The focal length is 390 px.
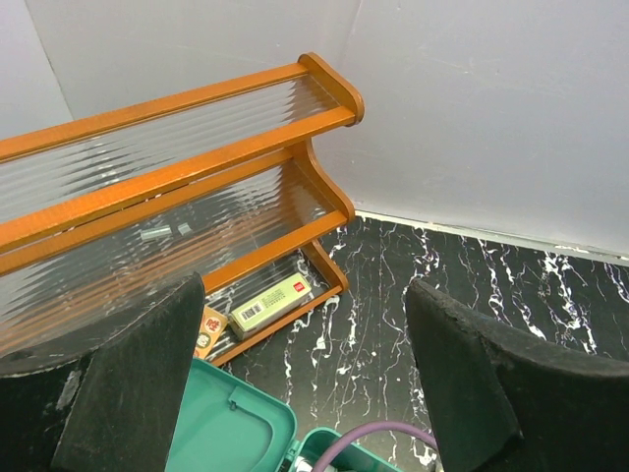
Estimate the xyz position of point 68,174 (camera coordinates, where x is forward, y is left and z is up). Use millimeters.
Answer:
(308, 193, 52)

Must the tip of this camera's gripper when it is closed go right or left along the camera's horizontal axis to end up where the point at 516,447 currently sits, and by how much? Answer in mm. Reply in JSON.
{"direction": "right", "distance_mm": 41}

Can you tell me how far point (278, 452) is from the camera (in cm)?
37.7

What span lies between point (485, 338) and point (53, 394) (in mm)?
85

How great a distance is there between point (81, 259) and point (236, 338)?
227 mm

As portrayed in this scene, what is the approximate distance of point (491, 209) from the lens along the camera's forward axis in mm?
716

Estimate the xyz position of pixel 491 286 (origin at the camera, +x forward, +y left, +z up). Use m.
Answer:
(0.670, -0.323, -0.083)

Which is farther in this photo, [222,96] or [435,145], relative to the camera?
[435,145]

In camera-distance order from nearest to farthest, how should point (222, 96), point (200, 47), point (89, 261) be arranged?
point (222, 96) < point (89, 261) < point (200, 47)

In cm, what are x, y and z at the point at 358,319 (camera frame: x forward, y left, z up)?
(59.4, -7.8, -12.4)

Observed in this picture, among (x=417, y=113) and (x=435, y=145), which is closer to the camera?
(x=417, y=113)

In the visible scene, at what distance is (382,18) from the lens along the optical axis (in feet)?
1.556

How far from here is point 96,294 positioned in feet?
1.333

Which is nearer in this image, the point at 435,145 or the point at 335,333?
the point at 335,333

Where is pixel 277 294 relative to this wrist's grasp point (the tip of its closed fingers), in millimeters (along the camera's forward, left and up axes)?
(380, 39, -57)

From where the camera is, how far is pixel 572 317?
2.167ft

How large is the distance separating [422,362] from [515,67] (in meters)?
0.524

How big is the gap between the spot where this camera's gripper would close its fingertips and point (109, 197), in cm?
21.6

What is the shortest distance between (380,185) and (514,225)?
28.4 centimetres

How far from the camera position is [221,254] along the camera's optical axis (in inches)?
17.66

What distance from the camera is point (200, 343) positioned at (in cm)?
51.9

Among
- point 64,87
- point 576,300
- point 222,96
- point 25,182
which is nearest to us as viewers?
point 25,182

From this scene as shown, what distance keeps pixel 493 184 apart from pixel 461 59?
0.246 metres

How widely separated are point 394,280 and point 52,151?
506 millimetres

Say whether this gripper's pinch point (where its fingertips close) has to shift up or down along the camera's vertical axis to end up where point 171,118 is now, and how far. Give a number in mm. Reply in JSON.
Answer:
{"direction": "up", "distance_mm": 132}

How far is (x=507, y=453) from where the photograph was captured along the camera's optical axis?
74mm

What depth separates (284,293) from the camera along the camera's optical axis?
20.95 inches
